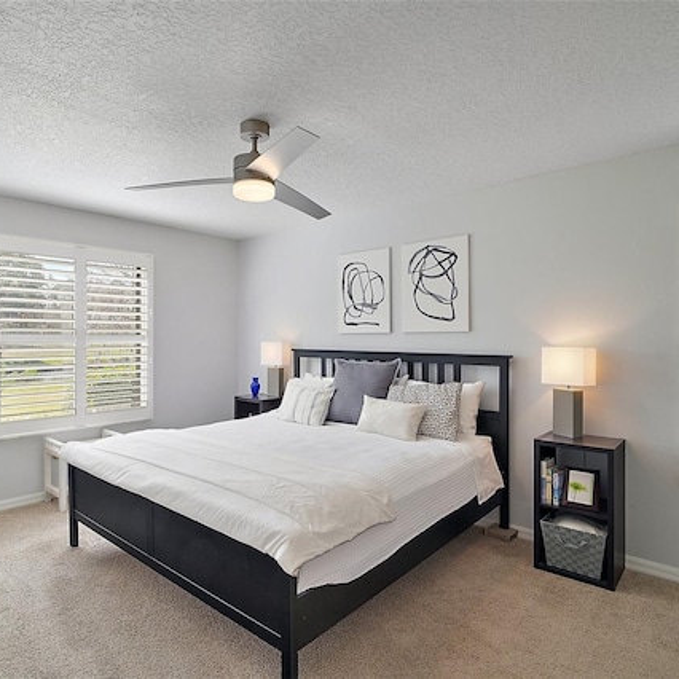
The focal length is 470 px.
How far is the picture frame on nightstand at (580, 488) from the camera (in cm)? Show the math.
Edges: (580, 470), (580, 505)
Physical span ≈ 22.9 cm
Span in the image = 505 − 470 = 35 px
Depth = focal length × physical span ÷ span in the image = 470 × 22.9 ÷ 35 = 307.5 cm
